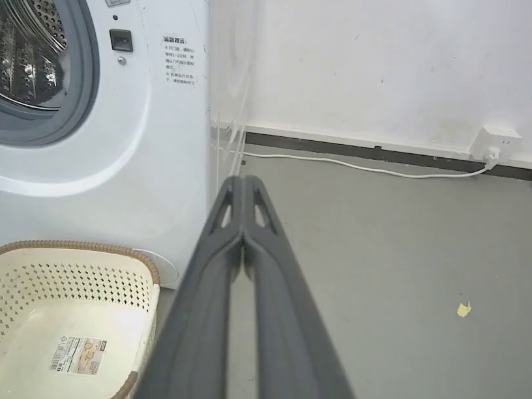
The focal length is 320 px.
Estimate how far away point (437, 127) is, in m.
0.871
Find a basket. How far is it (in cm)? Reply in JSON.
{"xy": [41, 339], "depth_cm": 53.2}
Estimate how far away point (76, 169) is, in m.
0.461
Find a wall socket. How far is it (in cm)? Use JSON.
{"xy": [495, 137], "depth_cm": 83.2}
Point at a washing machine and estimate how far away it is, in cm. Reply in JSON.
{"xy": [38, 56], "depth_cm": 63.6}
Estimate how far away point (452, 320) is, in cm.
60.0
